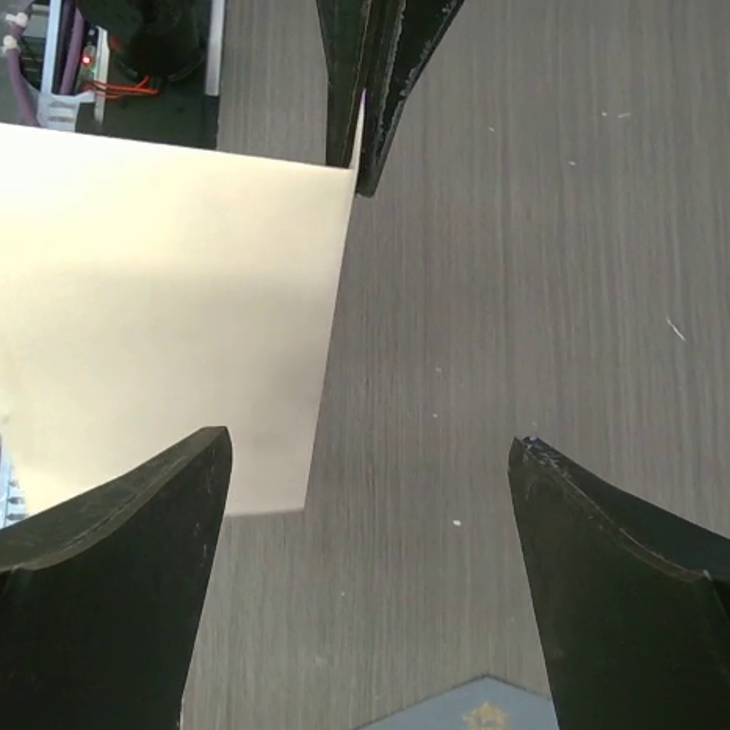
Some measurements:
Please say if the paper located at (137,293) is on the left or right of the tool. Aligning the TCP with the paper requires a shift to the left.
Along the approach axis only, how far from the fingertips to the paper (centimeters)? Looking down the gripper's axis, the fingertips are behind the paper by 2.3 centimeters.
